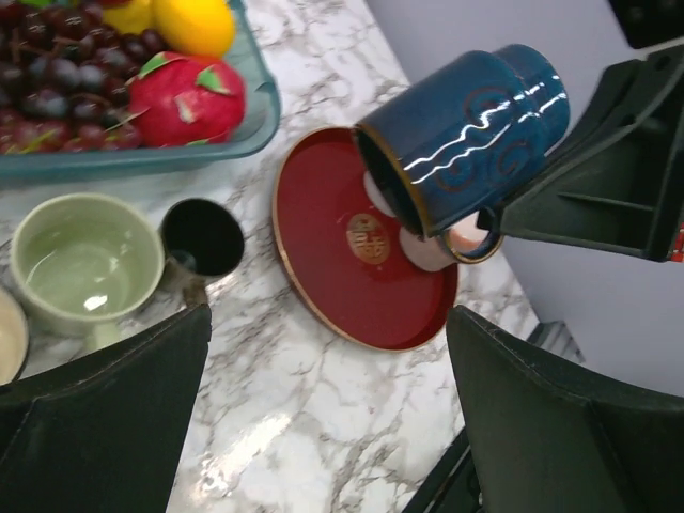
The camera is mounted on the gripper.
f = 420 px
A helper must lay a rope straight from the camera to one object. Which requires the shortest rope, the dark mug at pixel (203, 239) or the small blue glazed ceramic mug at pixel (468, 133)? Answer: The small blue glazed ceramic mug.
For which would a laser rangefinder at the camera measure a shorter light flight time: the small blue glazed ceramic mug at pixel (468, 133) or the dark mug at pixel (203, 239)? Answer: The small blue glazed ceramic mug.
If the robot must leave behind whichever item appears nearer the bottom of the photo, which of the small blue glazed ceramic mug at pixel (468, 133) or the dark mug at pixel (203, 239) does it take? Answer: The small blue glazed ceramic mug.
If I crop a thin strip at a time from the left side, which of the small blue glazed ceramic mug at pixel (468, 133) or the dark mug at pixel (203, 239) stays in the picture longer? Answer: The small blue glazed ceramic mug.
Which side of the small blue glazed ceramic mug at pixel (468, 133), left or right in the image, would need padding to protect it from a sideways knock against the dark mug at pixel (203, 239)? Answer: Left.
